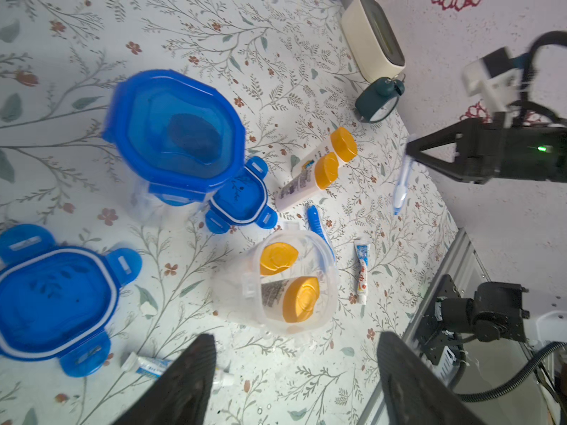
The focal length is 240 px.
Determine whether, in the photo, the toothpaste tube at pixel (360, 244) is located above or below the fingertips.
above
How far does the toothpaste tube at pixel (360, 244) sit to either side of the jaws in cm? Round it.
right by 10
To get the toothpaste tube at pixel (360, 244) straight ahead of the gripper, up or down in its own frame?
down
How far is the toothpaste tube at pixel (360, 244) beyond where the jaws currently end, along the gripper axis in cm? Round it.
29
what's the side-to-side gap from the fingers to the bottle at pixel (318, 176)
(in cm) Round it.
right by 2
